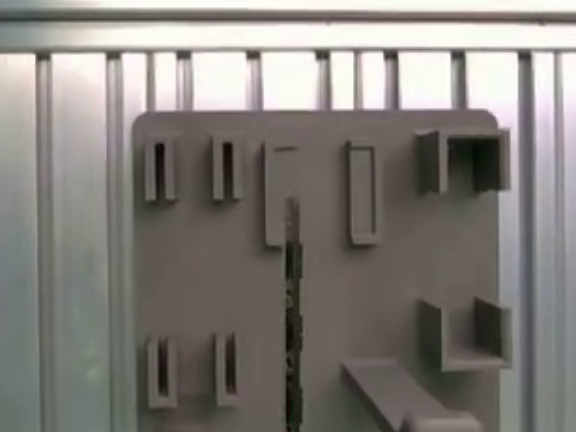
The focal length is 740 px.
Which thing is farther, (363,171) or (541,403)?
(541,403)

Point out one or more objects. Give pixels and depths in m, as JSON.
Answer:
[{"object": "grey fixture plate", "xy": [399, 266], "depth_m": 0.423}]

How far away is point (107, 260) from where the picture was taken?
16.26 inches

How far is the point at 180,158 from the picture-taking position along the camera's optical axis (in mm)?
408

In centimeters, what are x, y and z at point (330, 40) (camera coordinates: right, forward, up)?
(2.4, 42.3, 10.0)

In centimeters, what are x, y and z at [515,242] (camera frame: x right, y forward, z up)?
(13.1, 43.7, -1.5)

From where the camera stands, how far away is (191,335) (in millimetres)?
412

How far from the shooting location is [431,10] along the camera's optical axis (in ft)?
1.41

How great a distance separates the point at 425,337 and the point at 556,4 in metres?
0.21

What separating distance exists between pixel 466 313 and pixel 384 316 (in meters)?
0.05

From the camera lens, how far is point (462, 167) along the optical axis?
427mm

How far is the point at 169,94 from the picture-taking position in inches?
16.28

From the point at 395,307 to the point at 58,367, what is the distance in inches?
7.57

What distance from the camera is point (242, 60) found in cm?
41.8

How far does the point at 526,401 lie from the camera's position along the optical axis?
441 mm

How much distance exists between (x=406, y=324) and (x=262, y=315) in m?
0.08

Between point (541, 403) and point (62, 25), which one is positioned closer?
point (62, 25)
